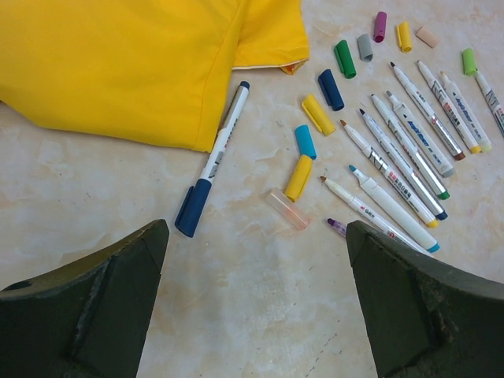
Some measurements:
### Side of the uncapped pens near (398, 161) with respect to the end effector: left or right?
Right

### Along the approach axis only, how far from the fingertips to the uncapped pens near (398, 161)?
0.135 m

